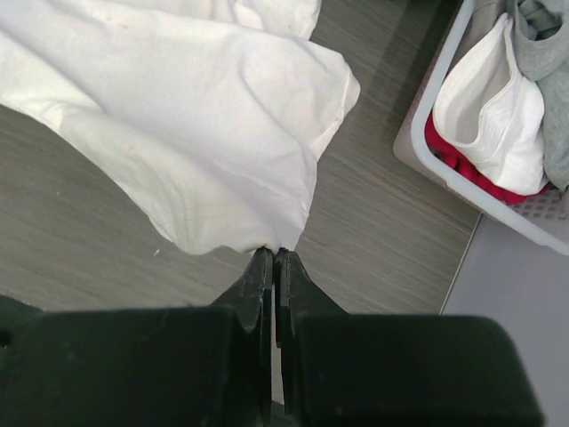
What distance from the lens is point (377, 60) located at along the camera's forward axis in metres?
0.439

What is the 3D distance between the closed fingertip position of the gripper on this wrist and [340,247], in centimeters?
28.1

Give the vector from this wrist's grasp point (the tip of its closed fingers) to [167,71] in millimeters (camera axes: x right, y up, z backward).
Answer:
(-100, 141, -152)

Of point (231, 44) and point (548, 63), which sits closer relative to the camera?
point (231, 44)

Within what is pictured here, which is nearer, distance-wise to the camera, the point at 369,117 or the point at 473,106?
the point at 473,106

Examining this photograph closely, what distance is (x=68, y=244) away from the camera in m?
0.344

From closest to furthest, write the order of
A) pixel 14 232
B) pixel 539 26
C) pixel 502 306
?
1. pixel 14 232
2. pixel 539 26
3. pixel 502 306

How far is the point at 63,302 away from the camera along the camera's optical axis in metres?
0.342

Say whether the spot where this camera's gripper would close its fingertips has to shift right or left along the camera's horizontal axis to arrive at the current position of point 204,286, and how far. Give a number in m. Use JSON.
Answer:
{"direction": "left", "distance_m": 0.085}

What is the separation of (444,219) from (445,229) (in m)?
0.013

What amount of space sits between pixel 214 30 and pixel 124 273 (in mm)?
253

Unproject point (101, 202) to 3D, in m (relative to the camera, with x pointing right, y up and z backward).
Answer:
(-0.188, 0.011, -0.353)

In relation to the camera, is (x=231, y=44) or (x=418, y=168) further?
(x=418, y=168)

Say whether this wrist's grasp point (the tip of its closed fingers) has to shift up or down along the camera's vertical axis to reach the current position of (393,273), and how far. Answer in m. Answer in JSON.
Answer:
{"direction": "down", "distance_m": 0.058}

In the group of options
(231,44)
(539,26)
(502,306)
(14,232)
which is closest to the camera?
(231,44)

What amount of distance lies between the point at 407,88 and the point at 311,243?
238 millimetres

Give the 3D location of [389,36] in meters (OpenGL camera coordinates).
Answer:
(0.134, 0.226, -0.444)

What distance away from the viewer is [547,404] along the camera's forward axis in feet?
1.177

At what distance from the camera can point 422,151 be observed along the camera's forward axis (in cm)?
33.1

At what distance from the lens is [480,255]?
1.563ft

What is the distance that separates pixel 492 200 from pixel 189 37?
0.331 m

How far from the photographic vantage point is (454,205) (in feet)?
1.526

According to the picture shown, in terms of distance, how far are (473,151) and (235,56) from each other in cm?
23.9

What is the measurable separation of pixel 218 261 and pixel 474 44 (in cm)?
34.9

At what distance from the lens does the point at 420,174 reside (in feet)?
1.484

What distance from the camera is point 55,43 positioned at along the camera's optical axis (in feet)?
0.958

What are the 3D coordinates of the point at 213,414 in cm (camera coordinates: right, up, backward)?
(-0.7, -1.9, -3.2)
